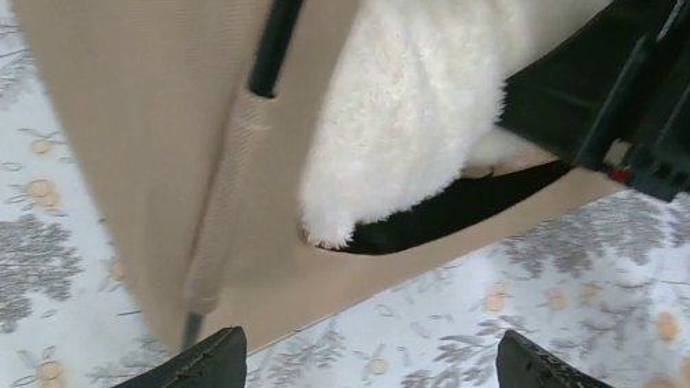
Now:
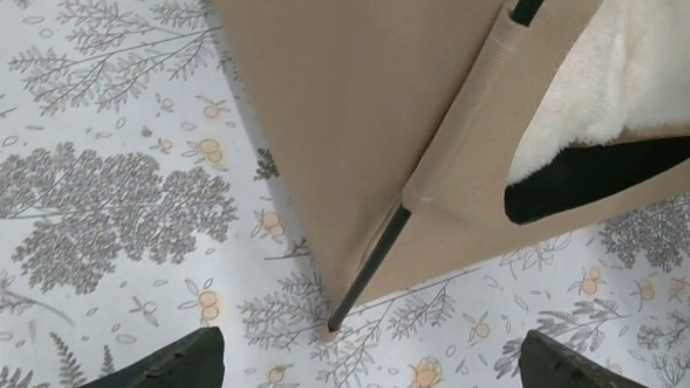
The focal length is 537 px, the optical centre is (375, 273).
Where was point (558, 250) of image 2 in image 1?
[458, 267]
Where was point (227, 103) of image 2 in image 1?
[59, 135]
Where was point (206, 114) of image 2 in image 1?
[34, 150]
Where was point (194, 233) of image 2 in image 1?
[27, 295]
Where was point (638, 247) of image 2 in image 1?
[545, 253]
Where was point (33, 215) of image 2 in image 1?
out of view
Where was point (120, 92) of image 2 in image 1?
out of view
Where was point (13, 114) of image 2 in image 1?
out of view
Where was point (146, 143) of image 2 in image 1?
out of view
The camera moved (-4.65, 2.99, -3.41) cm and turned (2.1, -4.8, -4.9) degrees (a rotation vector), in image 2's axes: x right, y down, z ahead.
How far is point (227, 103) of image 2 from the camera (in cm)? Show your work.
Match in image 1: (59, 135)
Lens distortion: small
With the camera's turn undone = (59, 135) rotated by (-2.1, 4.8, 4.9) degrees = (131, 138)
Disparity in x = 131 − 227 = -96 px
Pixels from centre = 131 − 375 = -244 px
Depth = (focal length × move right − pixels from centre × move ahead) ÷ disparity = (537 × (-4.65) − (-244) × (-3.41)) ÷ (-96) = (-2497.05 − 832.04) ÷ (-96) = -3329.09 ÷ (-96) = 34.7 cm
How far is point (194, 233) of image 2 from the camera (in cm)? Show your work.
Match in image 1: (27, 295)
Lens distortion: small
With the camera's turn undone = (27, 295) rotated by (-2.1, 4.8, 4.9) degrees = (86, 287)
Disparity in x = 86 − 194 = -108 px
Pixels from centre = 86 − 375 = -289 px
Depth = (focal length × move right − pixels from centre × move ahead) ÷ disparity = (537 × (-4.65) − (-289) × (-3.41)) ÷ (-108) = (-2497.05 − 985.49) ÷ (-108) = -3482.54 ÷ (-108) = 32.2 cm
